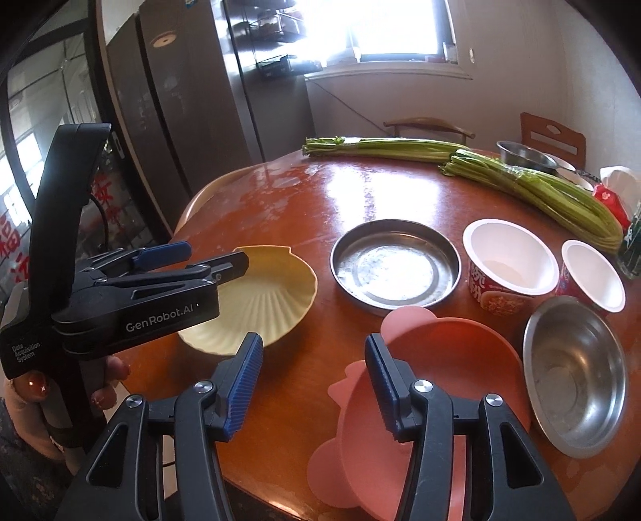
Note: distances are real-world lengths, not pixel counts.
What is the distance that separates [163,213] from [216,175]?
0.70 meters

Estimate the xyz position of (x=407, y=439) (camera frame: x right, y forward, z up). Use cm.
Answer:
(2.9, 6.2, -5.3)

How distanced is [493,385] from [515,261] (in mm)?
151

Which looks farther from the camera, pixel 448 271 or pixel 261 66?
pixel 261 66

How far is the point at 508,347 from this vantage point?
137 millimetres

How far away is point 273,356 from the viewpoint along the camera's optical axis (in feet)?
0.68

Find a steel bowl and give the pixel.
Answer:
[577, 376]

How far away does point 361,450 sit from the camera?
12.6 centimetres

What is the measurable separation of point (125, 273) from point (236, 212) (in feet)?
0.97

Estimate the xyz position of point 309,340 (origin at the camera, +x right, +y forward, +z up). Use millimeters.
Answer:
(-6, 214, -59)

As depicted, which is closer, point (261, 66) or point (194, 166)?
point (261, 66)

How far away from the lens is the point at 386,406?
0.257ft

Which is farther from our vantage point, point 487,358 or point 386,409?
point 487,358

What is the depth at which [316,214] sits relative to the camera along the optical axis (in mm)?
369

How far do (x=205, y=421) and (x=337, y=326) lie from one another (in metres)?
0.17

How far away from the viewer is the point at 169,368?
0.21m

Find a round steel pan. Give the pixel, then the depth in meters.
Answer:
(394, 266), 0.260 meters

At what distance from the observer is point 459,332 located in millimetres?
163

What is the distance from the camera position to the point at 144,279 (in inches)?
4.18
